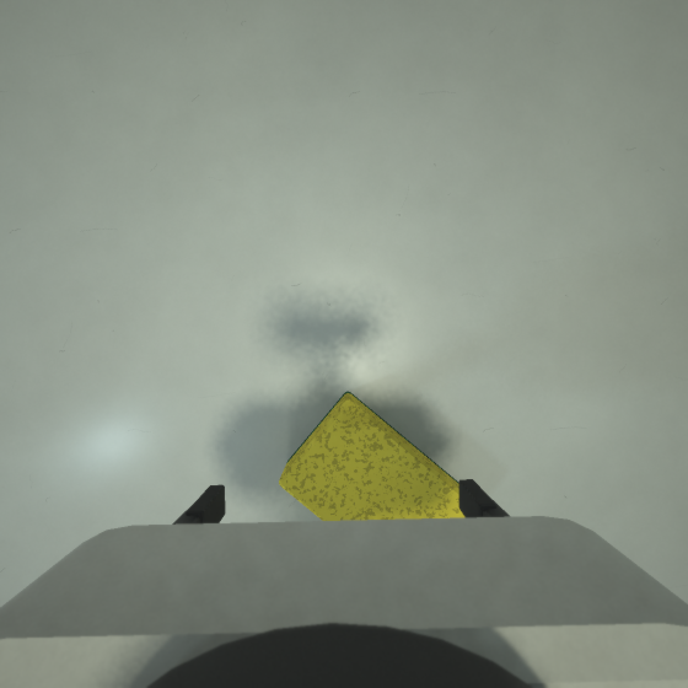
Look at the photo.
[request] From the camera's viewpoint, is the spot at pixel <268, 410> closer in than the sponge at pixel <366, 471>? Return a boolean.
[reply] false
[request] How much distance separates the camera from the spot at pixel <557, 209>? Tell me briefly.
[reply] Its depth is about 20 centimetres.
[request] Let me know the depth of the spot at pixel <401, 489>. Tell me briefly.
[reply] I'd estimate 18 centimetres.
